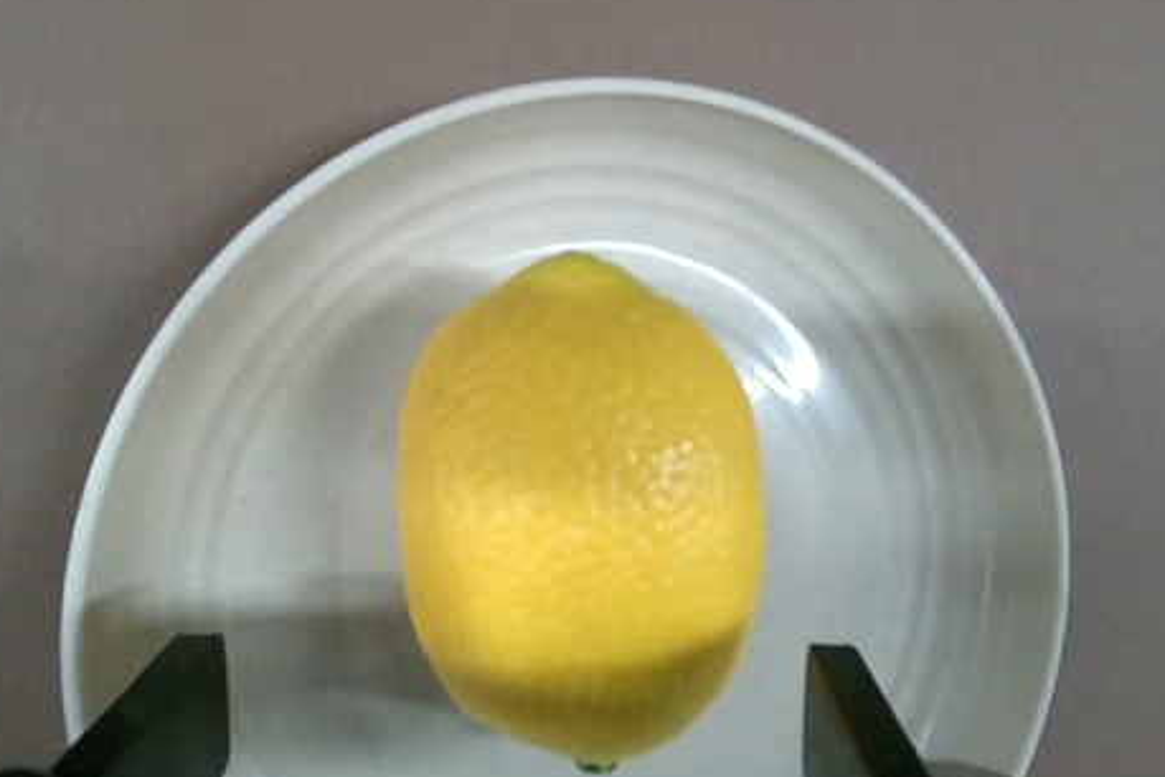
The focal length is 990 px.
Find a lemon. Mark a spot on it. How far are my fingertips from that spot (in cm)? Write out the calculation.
Where the fingertips would meet: at (517, 690), depth ≈ 16.4 cm
Lemon: at (579, 471), depth ≈ 13.9 cm
Ahead = object depth - fingertip depth = 13.9 - 16.4 = -2.5 cm
Right of the fingertips ≈ 1.0 cm
Down from the fingertips ≈ -4.1 cm
Distance = √(ahead² + right² + down²) = √((-2.5)² + 1.0² + (-4.1)²) = 4.9 cm
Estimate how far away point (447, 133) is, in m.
0.172
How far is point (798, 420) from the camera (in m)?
0.215
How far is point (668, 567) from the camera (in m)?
0.142
